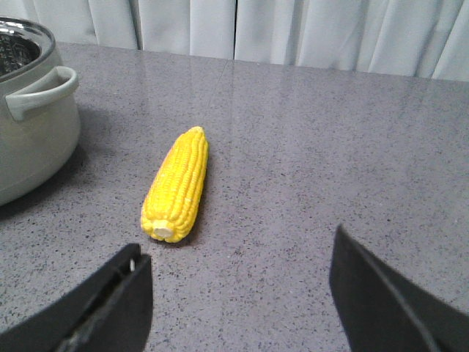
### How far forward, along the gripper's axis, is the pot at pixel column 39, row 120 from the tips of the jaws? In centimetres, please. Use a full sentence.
Moving straight along its axis, the tool tip reaches the level of the pot at pixel column 39, row 120 after 24.1 centimetres.

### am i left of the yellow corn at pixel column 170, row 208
no

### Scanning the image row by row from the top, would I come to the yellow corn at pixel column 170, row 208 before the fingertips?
Yes.

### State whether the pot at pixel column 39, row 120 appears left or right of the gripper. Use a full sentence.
To bring the tool in line with the pot at pixel column 39, row 120, nudge it left.

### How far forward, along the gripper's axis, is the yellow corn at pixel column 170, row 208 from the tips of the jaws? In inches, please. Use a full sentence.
The approach-axis offset between the TCP and the yellow corn at pixel column 170, row 208 is 7.5 inches.

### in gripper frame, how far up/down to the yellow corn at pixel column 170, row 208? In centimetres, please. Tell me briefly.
It's 7.7 centimetres down.

